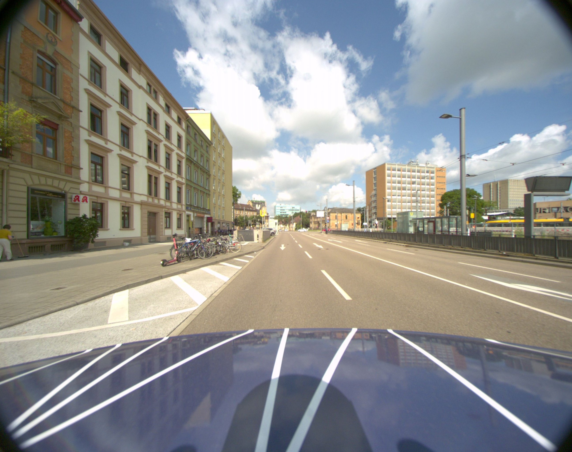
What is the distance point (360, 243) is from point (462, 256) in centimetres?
858

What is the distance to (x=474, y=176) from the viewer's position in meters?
12.5

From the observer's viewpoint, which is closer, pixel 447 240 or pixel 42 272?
pixel 42 272

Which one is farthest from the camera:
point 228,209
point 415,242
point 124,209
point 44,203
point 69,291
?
point 228,209

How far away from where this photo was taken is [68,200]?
12.4 metres

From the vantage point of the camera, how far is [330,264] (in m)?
8.73

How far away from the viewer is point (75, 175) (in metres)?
12.8

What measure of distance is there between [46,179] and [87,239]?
12.5 ft

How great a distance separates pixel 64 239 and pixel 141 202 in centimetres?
728

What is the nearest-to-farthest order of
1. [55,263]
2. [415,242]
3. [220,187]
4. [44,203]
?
[55,263] < [44,203] < [415,242] < [220,187]

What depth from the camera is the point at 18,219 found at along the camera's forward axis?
10.0m

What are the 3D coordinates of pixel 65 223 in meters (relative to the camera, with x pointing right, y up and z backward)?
(-13.04, 0.30, -11.83)

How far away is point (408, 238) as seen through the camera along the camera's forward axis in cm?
1786

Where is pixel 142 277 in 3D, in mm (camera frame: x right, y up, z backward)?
(-4553, -1548, -6336)

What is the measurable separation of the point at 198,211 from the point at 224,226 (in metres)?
13.6

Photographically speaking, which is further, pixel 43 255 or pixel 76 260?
pixel 43 255

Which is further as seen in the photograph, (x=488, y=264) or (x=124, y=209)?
(x=124, y=209)

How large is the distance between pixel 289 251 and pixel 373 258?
5593mm

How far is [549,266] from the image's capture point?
784 centimetres

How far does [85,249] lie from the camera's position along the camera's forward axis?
1271 centimetres

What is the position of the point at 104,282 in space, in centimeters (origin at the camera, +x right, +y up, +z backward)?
(-527, -156, -580)

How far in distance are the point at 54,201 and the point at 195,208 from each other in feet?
58.6

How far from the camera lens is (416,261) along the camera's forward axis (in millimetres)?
9171
